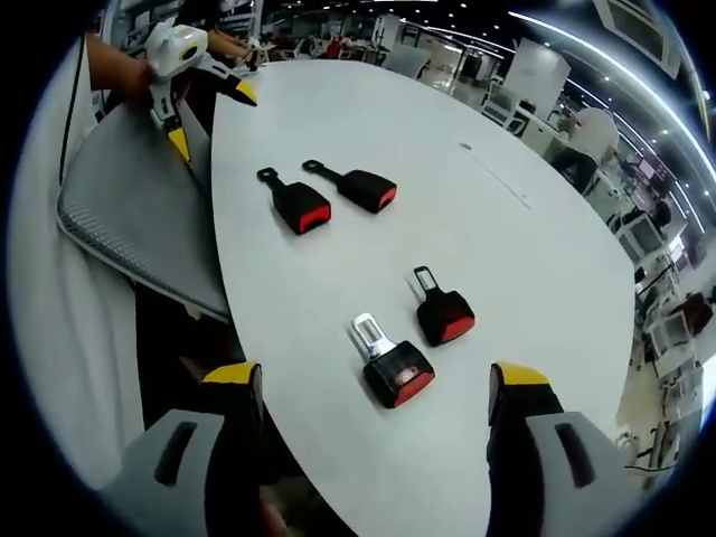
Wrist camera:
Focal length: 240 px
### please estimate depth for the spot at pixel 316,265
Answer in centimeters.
26.3 centimeters

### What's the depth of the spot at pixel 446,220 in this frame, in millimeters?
362 millimeters

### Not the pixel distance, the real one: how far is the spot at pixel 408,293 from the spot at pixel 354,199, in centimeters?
15.7 centimeters

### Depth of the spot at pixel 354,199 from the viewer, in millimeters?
329 millimeters

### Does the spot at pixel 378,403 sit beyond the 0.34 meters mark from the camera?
no

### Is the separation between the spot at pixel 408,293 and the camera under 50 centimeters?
yes

